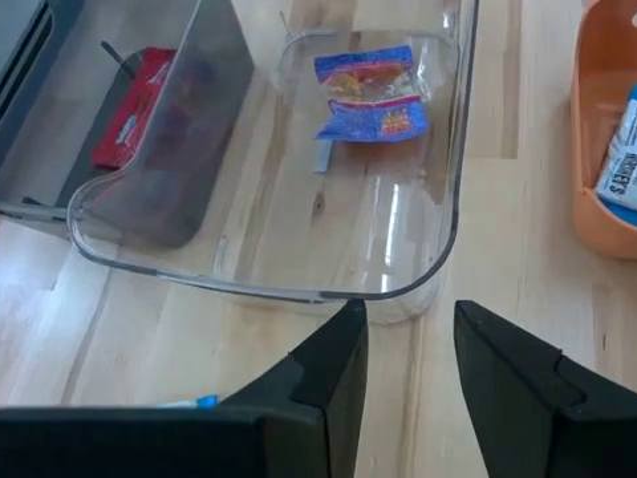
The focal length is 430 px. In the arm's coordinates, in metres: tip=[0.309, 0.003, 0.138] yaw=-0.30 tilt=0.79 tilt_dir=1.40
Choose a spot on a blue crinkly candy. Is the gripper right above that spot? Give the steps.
Blue crinkly candy: at (369, 92)
Going straight down, the gripper lands at: (426, 384)
Gap right in the image ≈ -0.031 m
Gap up in the image ≈ 0.197 m
Image right, in the arm's axes = (cos(yaw), sin(yaw)) = (cos(-0.30), sin(-0.30)) = (0.955, -0.296)
Image up, in the arm's axes = (-sin(yaw), cos(yaw)) = (0.296, 0.955)
Move = gap right * image right + gap up * image up = -0.031 * (0.955, -0.296) + 0.197 * (0.296, 0.955) = (0.029, 0.197) m
Target = tip + move = (0.309, 0.003) + (0.029, 0.197) = (0.338, 0.200) m
Distance to move = sqrt(0.029^2 + 0.197^2) = 0.199 m
Lined up (within 0.02 m)? 0.199 >= 0.02, so no
